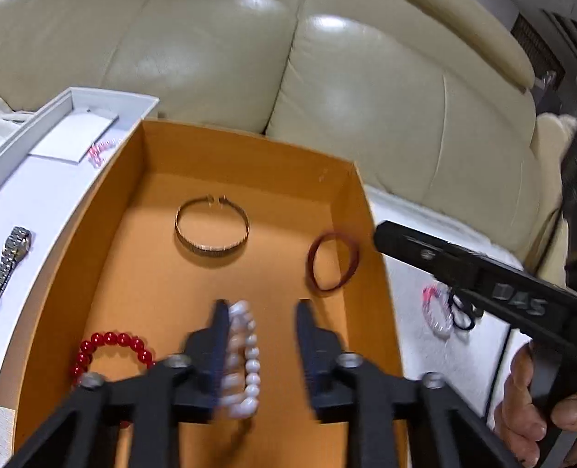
Along the viewing direction, how far away is the surface at (142, 226) in metres? approximately 0.21 meters
Tell me the distance from the camera to the surface at (352, 249). Answer in metres. approximately 0.23 meters
Is the surface at (206, 79) or is the surface at (410, 258) the farther one from the camera? the surface at (206, 79)
So how far away from us is the surface at (265, 385) in this picture in metres? approximately 0.16 meters
From where this photo was taken, how far away is the surface at (429, 355) in metres? approximately 0.22 meters
what is distance of the surface at (142, 322) to the camera
Answer in metres. approximately 0.16 meters
Next, the distance between the surface at (429, 355) and the surface at (265, 385). Answer in metres. approximately 0.16 meters
